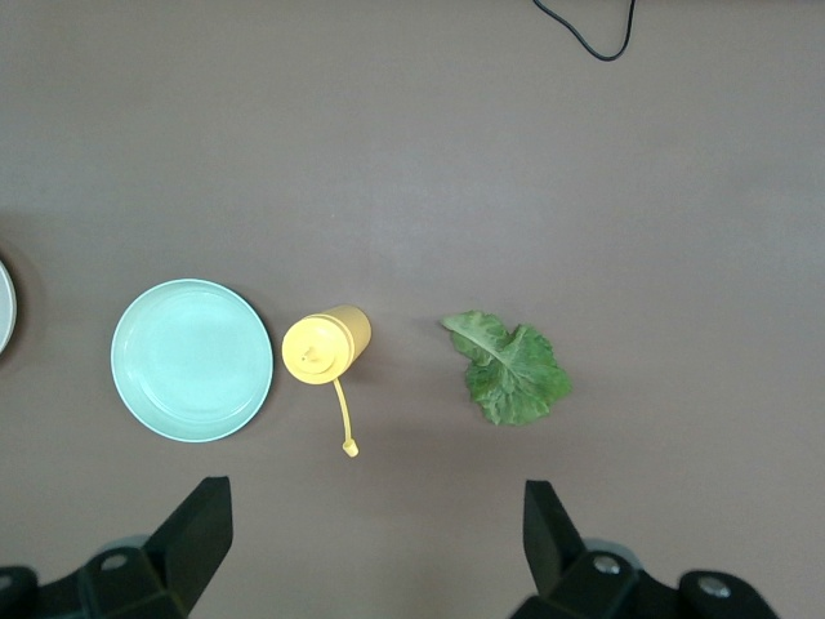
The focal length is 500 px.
With x increasing to the right across the image, is the x-coordinate of the green lettuce leaf greater than that of the yellow squeeze bottle @ [322, 344]?
Yes.
From the camera, which is not to the right of the other, the green lettuce leaf or the yellow squeeze bottle @ [322, 344]?
The yellow squeeze bottle.
